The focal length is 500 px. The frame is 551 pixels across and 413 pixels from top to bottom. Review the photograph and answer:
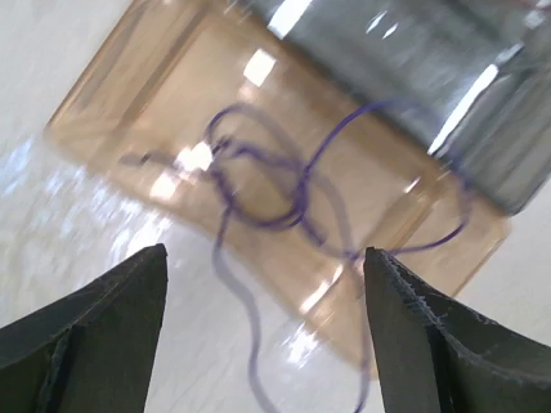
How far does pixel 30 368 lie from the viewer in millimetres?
71

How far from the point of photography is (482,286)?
0.26m

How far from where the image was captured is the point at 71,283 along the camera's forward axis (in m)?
0.26

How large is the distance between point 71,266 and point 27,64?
10.3 cm

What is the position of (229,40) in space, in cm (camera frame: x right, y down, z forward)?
(-2.2, -8.0, 23.6)

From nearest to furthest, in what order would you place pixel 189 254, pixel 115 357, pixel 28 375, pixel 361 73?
pixel 28 375 < pixel 115 357 < pixel 361 73 < pixel 189 254

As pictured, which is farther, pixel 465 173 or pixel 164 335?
pixel 164 335

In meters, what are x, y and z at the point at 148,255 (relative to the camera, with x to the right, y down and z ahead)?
(-0.033, 0.013, 0.134)

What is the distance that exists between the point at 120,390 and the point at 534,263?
222 millimetres

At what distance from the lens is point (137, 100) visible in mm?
243

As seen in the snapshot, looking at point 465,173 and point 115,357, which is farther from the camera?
point 465,173

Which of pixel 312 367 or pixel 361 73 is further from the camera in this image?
pixel 312 367

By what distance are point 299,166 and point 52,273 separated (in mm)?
139

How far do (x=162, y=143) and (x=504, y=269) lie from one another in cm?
18.5

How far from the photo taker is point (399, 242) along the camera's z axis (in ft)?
0.83

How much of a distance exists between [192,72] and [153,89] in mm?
20

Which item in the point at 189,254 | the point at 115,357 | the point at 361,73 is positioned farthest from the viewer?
the point at 189,254

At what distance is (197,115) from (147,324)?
13.7 cm

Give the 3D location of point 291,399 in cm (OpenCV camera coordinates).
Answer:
(0.9, 10.3, 27.4)

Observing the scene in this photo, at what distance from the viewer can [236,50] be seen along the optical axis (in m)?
0.24

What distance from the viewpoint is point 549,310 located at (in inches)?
10.26

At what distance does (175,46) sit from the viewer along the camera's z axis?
23.7 centimetres

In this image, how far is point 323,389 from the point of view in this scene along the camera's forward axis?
0.895 feet
